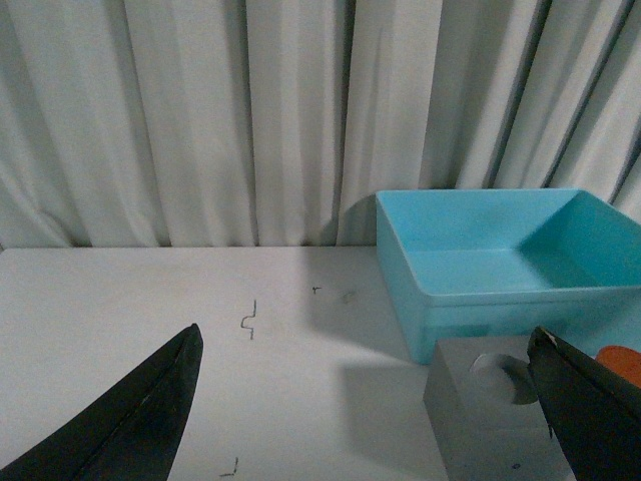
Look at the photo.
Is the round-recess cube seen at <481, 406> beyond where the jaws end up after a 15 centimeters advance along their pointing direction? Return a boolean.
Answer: False
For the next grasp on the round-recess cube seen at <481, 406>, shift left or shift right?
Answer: right
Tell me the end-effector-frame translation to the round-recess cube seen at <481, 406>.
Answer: Right by 10.7 centimeters, down by 17.3 centimeters and forward by 11.2 centimeters
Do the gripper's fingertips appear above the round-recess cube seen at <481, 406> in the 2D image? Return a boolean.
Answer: True
